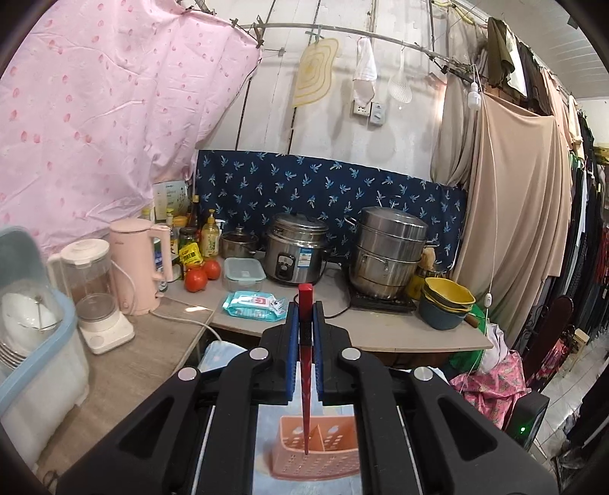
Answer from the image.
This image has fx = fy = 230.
What depth would a depth sensor at the camera report for the spot at pixel (341, 273)? A rough figure will do. Don't use digits.

One hundred sixteen centimetres.

In terms of distance to the camera, which is greater: the spot at pixel (326, 182) or the spot at pixel (277, 227)?

The spot at pixel (326, 182).

Depth reading at the spot at pixel (368, 121)? A rough figure will do. Don't use digits.

One hundred nine centimetres.

Is it the case that the spot at pixel (474, 103) is closer to the camera than the spot at pixel (482, 198)? (yes/no)

Yes.

Between the spot at pixel (341, 273) and the spot at pixel (482, 198), what's the distance? A rough figure will do. Don't use digits.

Eighty-five centimetres.

I need the actual distance from the spot at pixel (443, 398) to the spot at pixel (474, 103), not the on-screen one. A rough figure will do. Don't use digits.

One hundred nineteen centimetres.

